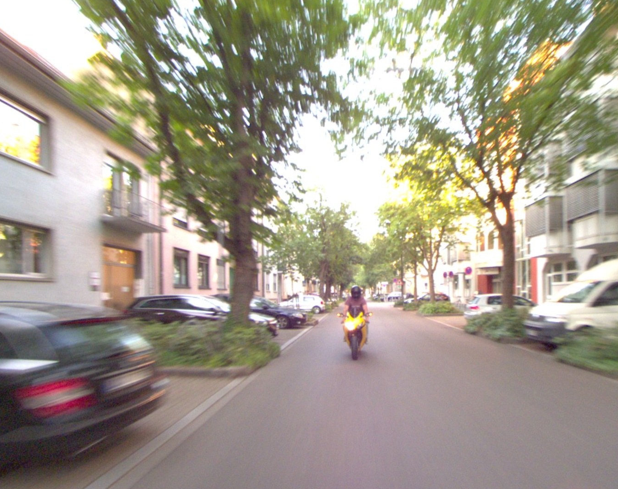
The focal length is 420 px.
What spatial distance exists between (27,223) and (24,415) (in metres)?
10.5

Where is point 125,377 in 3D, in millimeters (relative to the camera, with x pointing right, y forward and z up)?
(-1756, 4130, -1312)

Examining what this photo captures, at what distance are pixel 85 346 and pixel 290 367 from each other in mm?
5814

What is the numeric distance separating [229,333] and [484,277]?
31.1 meters

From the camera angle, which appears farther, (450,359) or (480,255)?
(480,255)

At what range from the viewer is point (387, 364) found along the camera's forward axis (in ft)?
30.1

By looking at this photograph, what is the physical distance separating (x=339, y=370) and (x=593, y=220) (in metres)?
14.4

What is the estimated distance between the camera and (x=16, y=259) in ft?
49.4

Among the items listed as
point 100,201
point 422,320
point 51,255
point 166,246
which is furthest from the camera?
point 422,320

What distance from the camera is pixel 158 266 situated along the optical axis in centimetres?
1918

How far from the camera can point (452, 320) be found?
23374mm

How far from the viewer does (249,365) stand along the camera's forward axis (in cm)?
845

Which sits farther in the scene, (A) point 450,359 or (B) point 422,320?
(B) point 422,320

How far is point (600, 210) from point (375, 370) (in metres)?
13.5

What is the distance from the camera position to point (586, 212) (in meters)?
17.0

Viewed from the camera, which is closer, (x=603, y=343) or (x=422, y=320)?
(x=603, y=343)

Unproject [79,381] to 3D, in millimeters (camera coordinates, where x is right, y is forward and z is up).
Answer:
(-1934, 3671, -1186)

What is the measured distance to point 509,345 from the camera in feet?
38.2

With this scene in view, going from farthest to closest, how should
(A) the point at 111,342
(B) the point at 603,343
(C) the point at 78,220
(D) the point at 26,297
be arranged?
(C) the point at 78,220
(D) the point at 26,297
(B) the point at 603,343
(A) the point at 111,342

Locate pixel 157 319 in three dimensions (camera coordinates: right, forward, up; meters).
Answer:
(-4.34, 12.52, -2.26)

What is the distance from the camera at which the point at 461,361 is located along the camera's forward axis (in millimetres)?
9152

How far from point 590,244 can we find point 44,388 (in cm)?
1934

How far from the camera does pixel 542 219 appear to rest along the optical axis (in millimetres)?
20953
